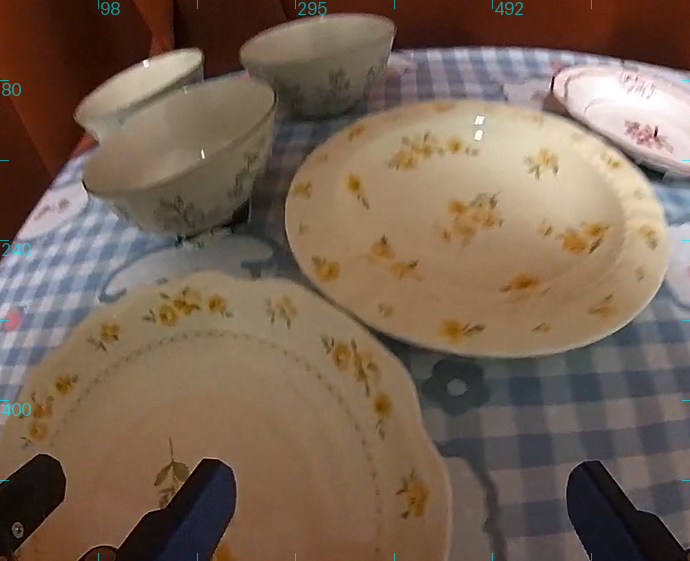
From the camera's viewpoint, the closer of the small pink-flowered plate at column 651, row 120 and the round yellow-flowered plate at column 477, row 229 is the round yellow-flowered plate.
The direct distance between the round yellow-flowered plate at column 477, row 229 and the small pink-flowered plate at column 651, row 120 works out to 9.4 inches.
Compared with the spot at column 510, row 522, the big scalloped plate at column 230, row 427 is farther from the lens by 1.1 inches.
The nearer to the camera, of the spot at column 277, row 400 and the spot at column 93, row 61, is the spot at column 277, row 400.
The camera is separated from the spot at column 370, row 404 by 6.0 inches.
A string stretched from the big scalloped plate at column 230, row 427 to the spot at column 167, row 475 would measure 1.4 inches.
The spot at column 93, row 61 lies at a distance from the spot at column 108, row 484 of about 21.2 inches.
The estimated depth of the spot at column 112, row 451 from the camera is 6.8 inches.
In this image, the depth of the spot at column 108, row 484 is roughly 6.4 inches.
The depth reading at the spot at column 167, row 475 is 6.5 inches.
